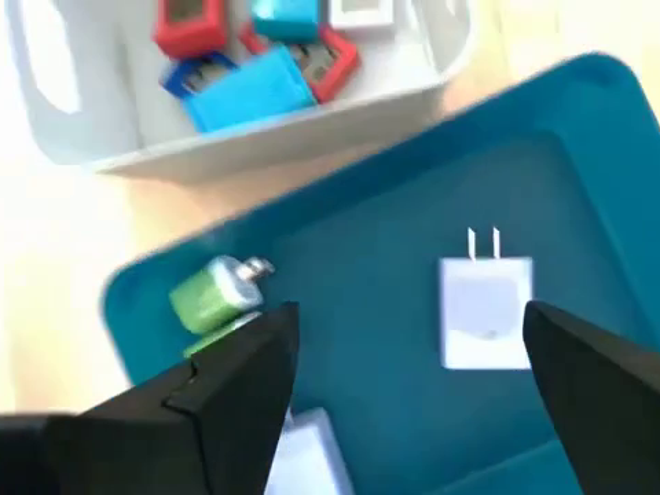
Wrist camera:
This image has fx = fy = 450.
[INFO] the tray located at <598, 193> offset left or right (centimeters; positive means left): -11
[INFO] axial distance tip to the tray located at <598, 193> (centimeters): 14
